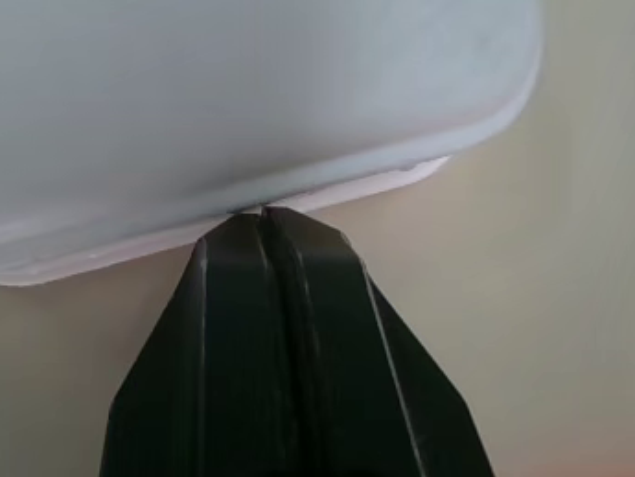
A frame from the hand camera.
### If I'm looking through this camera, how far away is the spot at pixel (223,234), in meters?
0.074 m

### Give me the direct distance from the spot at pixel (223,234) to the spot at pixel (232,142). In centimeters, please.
1.6 cm

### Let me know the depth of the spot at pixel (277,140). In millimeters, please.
87 mm

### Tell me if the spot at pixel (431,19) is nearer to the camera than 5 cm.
no

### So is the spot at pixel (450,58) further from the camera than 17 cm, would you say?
no

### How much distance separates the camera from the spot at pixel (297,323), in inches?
2.6 in

